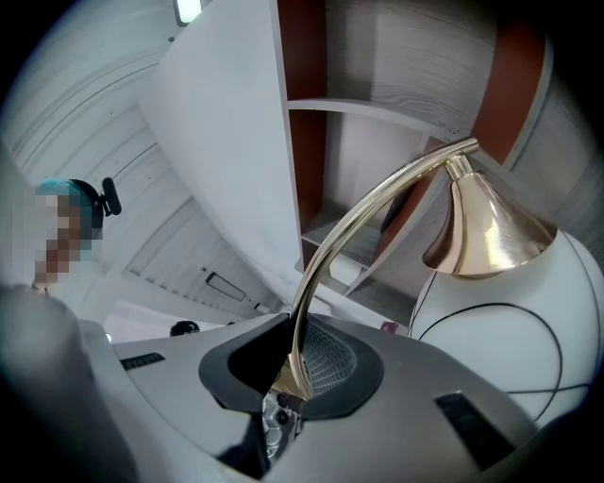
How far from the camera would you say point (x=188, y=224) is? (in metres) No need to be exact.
1.55 metres

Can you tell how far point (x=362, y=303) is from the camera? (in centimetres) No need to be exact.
59 centimetres

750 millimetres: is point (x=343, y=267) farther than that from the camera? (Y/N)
N

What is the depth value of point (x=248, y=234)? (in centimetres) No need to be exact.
119 centimetres

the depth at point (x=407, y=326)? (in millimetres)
499 millimetres

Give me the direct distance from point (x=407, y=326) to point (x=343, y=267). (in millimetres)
444 millimetres

